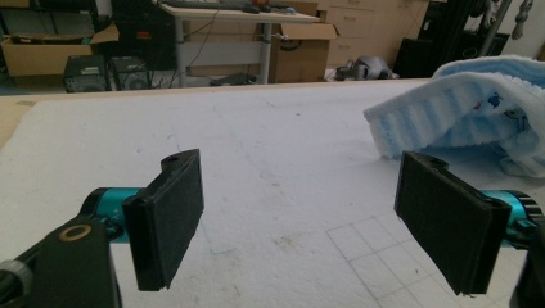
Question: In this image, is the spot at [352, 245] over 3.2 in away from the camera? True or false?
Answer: true

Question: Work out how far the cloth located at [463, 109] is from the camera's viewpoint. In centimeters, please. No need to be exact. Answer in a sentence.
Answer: The cloth located at [463, 109] has a depth from the camera of 24 cm.

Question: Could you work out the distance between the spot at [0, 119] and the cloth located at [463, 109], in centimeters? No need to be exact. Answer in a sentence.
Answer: The actual distance between the spot at [0, 119] and the cloth located at [463, 109] is close to 46 cm.

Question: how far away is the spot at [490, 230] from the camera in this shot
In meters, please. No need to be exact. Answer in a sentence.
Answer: In this image, the depth of the spot at [490, 230] is roughly 0.06 m.

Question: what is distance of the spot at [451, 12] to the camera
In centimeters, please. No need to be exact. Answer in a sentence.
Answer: The spot at [451, 12] appears at a camera distance of 230 cm.

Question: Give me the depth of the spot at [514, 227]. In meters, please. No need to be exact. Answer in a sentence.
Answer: The range from the camera to the spot at [514, 227] is 0.07 m.

